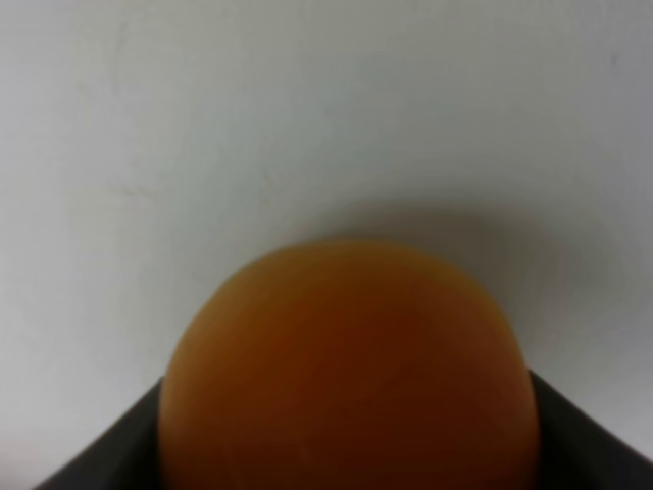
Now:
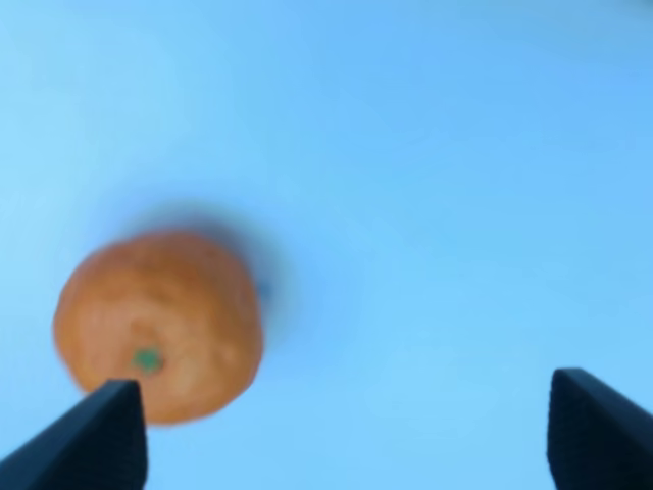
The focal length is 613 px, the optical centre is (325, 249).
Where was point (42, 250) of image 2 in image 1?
out of view
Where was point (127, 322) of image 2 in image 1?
out of view
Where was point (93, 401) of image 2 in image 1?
on the gripper
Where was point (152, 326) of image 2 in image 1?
out of view
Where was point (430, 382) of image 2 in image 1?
out of view
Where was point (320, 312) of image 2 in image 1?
out of view
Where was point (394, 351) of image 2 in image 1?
out of view
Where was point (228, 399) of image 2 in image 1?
out of view
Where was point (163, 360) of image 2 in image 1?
out of view
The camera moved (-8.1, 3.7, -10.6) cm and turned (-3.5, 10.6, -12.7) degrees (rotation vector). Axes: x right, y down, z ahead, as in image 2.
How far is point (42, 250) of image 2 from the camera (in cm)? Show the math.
Same point in image 1: out of view, so can't triangulate
Estimated depth ≈ 24.3 cm
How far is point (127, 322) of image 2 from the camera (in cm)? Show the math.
Same point in image 1: out of view, so can't triangulate
Estimated depth ≈ 19.7 cm
